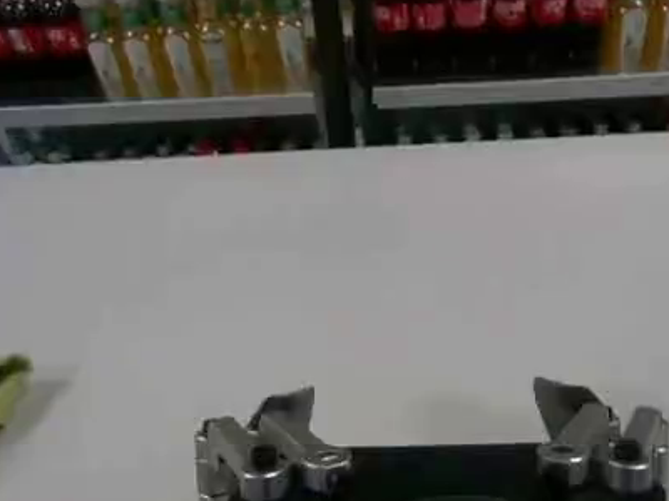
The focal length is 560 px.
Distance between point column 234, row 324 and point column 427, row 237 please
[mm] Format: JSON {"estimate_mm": 163}
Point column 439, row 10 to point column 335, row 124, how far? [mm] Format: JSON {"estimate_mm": 280}
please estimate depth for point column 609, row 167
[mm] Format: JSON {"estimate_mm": 507}
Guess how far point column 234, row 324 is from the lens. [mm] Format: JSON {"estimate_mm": 366}
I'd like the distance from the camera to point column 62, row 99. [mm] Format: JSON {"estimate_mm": 1198}
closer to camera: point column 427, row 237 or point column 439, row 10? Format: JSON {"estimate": "point column 427, row 237"}
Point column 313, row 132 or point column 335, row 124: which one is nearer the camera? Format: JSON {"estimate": "point column 335, row 124"}
